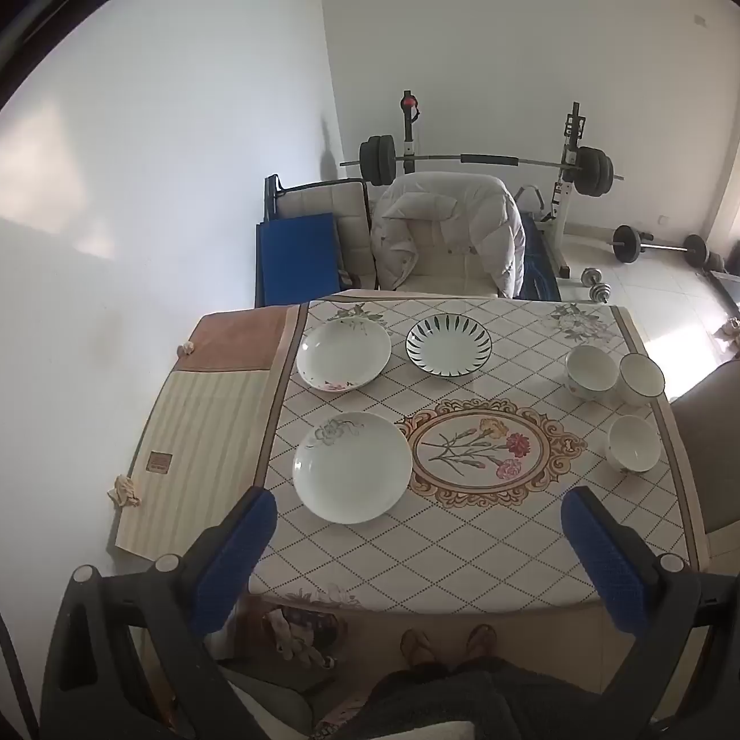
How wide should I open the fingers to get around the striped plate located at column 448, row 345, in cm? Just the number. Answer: 18.5
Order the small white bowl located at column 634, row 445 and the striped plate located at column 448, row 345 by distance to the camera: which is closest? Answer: small white bowl
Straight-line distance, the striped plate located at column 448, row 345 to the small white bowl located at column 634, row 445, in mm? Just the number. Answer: 445
